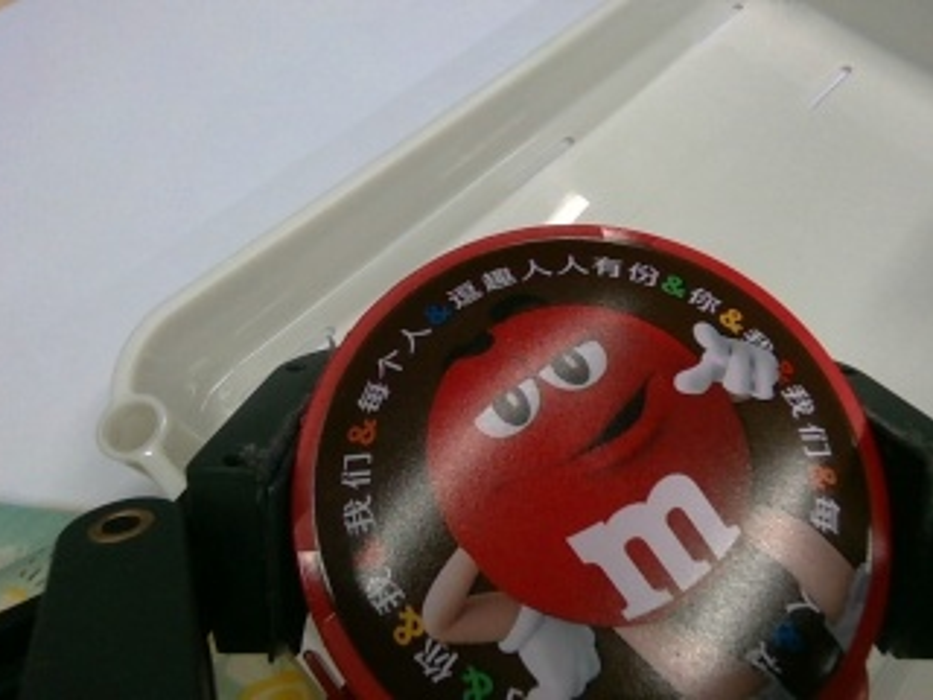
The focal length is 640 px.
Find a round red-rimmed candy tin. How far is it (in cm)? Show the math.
Position in the image: (593, 494)
Opposite edges: (298, 464), (875, 459)
Apparent size = √((875 - 298)² + (464 - 459)²) = 577 px
Actual size ≈ 6.7 cm
Depth = focal length · actual size / apparent size = 640 · 6.7 / 577 = 7.4 cm
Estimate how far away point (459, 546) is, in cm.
6.8
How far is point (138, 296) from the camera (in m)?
0.21
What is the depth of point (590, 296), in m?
0.08
